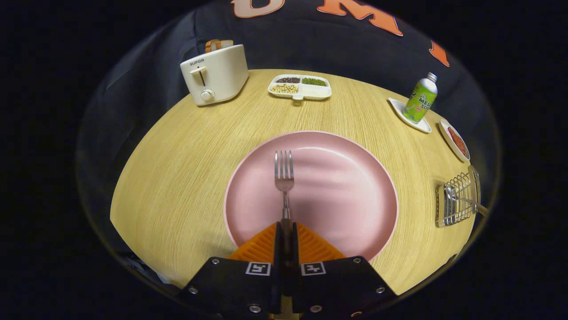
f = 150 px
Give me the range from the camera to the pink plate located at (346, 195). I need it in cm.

17.7cm

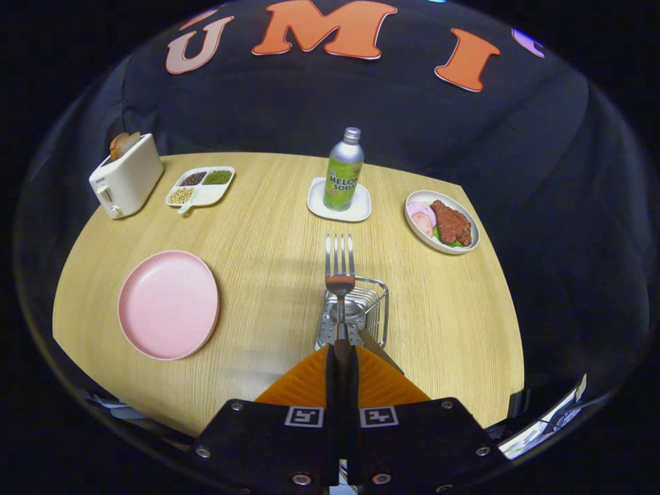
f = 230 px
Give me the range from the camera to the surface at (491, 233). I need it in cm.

65.4cm

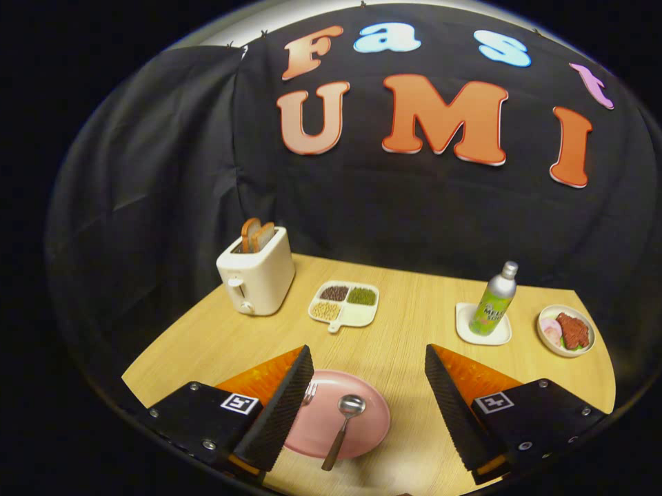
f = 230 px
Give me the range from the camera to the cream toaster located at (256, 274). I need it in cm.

46.2cm

